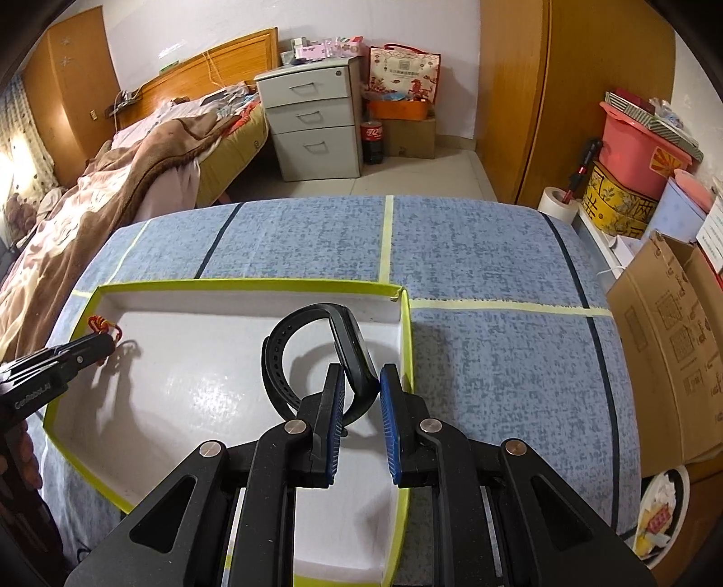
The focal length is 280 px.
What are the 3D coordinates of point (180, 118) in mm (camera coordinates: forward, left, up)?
(777, 741, 763)

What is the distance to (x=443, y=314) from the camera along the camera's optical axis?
0.548 ft

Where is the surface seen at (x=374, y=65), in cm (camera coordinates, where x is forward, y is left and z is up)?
(96.2, -7.3, 113.3)

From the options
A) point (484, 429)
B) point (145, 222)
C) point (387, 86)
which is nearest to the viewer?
point (484, 429)

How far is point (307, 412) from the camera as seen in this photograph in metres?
0.08

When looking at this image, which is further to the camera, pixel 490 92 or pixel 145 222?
pixel 490 92

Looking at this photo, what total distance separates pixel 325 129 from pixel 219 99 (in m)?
0.61

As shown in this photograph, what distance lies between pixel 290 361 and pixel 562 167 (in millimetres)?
956

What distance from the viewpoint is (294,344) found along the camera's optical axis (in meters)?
0.16

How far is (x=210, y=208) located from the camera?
26.8cm

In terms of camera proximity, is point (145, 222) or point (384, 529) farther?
point (145, 222)

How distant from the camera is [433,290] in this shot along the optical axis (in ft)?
0.58

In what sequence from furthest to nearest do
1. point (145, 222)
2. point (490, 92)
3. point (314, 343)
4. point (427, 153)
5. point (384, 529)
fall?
point (427, 153) > point (490, 92) > point (145, 222) > point (314, 343) > point (384, 529)

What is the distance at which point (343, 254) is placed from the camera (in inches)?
7.92

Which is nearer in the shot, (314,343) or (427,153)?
(314,343)

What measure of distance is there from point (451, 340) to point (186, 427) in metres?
0.17

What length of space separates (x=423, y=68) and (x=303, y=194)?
0.86 meters

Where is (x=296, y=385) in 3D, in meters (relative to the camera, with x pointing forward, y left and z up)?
(0.148, 0.035, -0.046)

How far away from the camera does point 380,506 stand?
106mm

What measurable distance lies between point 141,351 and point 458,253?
25.7 centimetres

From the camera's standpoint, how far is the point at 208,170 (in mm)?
749

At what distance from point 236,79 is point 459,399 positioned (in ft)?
5.73

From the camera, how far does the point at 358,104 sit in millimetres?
1002
